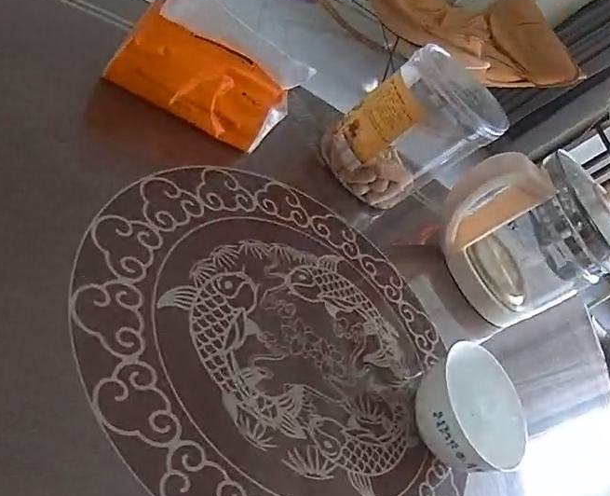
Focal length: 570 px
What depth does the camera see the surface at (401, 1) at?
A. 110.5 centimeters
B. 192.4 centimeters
B
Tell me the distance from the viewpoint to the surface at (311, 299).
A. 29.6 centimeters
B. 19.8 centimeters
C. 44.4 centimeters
C
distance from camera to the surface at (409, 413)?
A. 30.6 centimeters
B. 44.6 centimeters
B
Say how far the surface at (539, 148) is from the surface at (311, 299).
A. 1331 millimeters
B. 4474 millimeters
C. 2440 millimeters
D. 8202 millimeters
C
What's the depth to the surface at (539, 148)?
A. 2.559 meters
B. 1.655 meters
A
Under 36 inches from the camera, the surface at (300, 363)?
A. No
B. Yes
B
